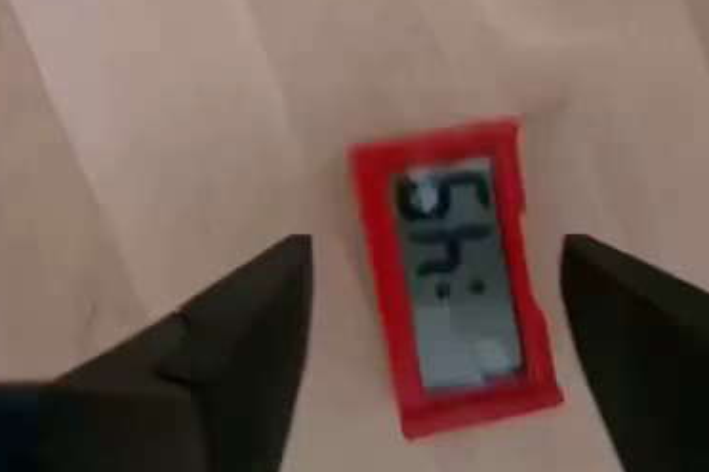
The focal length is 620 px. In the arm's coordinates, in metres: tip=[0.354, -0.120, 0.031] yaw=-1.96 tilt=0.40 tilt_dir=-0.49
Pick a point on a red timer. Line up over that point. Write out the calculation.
Red timer: pixel (454, 275)
Spot straight below the gripper: (421, 242)
Error right in the image ≈ 0.007 m
Error up in the image ≈ -0.007 m
Image right, in the arm's axes = (cos(yaw), sin(yaw)) = (cos(-1.96), sin(-1.96)) = (-0.379, -0.925)
Image up, in the arm's axes = (-sin(yaw), cos(yaw)) = (0.925, -0.379)
Move = error right · image right + error up · image up = 0.007 · (-0.379, -0.925) + (-0.007) · (0.925, -0.379) = (-0.009, -0.004) m
Goal = tip + move = (0.354, -0.120) + (-0.009, -0.004) = (0.345, -0.124) m
Distance to move = √((-0.009)² + (-0.004)²) = 0.010 m
Lined up before moving (within 0.02 m)? 0.010 < 0.02, so yes
